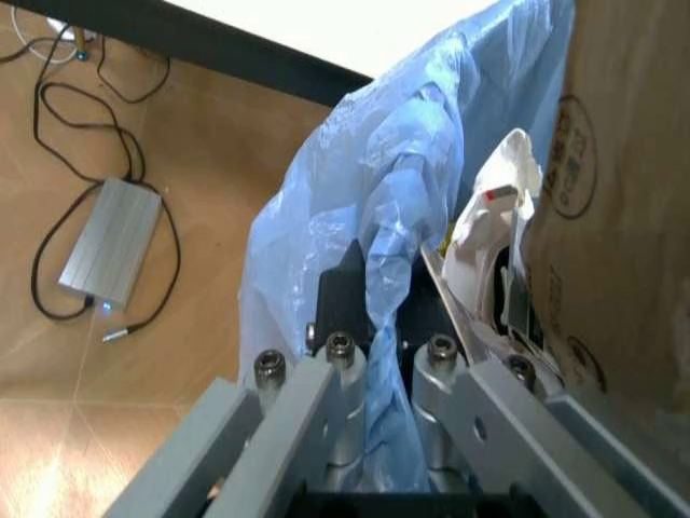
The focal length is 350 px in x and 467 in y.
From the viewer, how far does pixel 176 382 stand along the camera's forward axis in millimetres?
809

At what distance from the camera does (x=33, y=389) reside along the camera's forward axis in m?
0.705

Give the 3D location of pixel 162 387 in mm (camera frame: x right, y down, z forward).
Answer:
(-413, 213, 795)

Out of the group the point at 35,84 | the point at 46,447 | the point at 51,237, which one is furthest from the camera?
the point at 35,84

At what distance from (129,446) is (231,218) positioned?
49.9 cm

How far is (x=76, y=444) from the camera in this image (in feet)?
2.307

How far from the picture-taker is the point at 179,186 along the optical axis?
993 millimetres

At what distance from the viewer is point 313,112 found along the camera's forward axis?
1310 mm

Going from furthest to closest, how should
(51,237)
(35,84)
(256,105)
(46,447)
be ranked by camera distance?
(256,105) > (35,84) > (51,237) > (46,447)

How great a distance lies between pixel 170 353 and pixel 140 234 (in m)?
0.239

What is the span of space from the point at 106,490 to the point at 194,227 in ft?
1.645

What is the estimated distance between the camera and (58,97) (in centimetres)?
94.8

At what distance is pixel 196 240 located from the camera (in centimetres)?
95.4

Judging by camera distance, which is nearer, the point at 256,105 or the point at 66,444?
the point at 66,444

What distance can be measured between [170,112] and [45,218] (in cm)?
40.7

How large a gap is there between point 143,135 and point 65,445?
0.637 meters

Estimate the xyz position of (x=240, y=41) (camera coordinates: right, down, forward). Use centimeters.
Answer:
(-7.1, -11.7, 24.1)

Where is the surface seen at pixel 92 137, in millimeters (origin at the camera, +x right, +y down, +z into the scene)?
(-687, -261, 944)

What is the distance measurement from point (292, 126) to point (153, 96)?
44.6 centimetres

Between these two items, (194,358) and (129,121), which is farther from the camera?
(129,121)

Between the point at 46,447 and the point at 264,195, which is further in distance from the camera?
the point at 264,195

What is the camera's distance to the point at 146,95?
1060mm

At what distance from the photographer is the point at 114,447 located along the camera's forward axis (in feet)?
2.379
